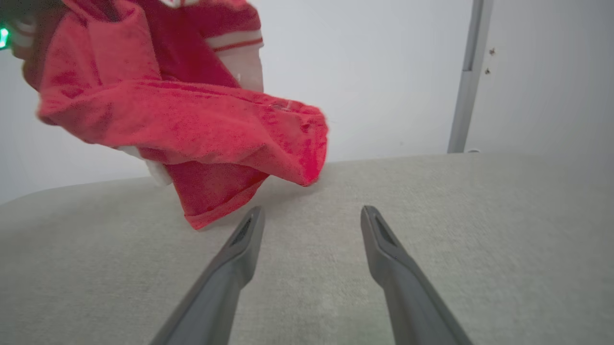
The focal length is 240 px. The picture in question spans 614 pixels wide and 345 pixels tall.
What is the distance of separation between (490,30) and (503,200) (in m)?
0.385

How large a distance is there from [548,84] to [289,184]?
59.0 cm

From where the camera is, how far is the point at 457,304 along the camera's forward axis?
16.1 centimetres

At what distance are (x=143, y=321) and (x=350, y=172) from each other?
0.886 feet

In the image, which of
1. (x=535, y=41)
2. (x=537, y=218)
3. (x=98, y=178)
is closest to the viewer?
(x=537, y=218)

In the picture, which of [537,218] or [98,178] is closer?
[537,218]

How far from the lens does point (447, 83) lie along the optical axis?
0.445 metres

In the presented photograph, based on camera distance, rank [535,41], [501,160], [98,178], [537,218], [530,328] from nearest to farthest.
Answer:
1. [530,328]
2. [537,218]
3. [501,160]
4. [535,41]
5. [98,178]

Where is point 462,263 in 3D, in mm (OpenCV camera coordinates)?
(126, 74, 187)

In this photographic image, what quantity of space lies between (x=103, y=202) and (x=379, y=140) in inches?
20.45

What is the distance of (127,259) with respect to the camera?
0.248 metres

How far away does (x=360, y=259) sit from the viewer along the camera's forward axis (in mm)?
202

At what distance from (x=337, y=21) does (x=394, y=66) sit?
0.132 metres

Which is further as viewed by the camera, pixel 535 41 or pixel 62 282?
pixel 535 41

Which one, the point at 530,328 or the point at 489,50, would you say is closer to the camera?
the point at 530,328

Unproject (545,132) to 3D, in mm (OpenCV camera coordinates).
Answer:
(547, -92, 518)

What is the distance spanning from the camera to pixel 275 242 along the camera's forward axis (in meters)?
0.231

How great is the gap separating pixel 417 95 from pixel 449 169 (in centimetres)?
20.9

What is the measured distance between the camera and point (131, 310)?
195mm

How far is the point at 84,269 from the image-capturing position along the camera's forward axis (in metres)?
0.246

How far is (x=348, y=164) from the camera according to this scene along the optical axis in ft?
1.161

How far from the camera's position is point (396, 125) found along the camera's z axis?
489 mm

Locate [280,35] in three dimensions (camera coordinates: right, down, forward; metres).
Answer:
(-0.046, -0.251, 0.430)
